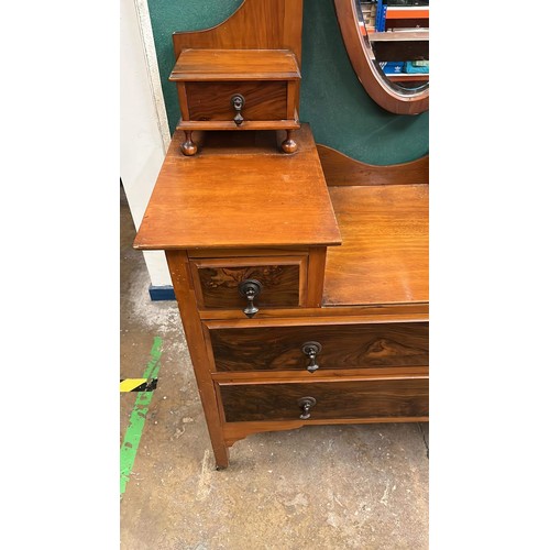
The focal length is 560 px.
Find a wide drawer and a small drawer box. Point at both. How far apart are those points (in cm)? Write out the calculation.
Wide drawer: pixel (326, 339), depth ≈ 121.6 cm
Small drawer box: pixel (238, 91), depth ≈ 119.6 cm
Offset across the image ≈ 55.9 cm
Depth offset = 121.6 - 119.6 = 2.0 cm
Straight-line distance = √(offset across the image² + depth offset²) = √(55.9² + 2.0²) = 55.9 cm
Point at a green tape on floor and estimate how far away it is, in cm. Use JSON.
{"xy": [138, 418], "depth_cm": 169.5}
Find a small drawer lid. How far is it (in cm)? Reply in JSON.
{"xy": [235, 65], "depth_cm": 121.9}
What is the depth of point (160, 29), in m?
1.337
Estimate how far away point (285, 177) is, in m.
1.191
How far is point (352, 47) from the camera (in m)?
1.312
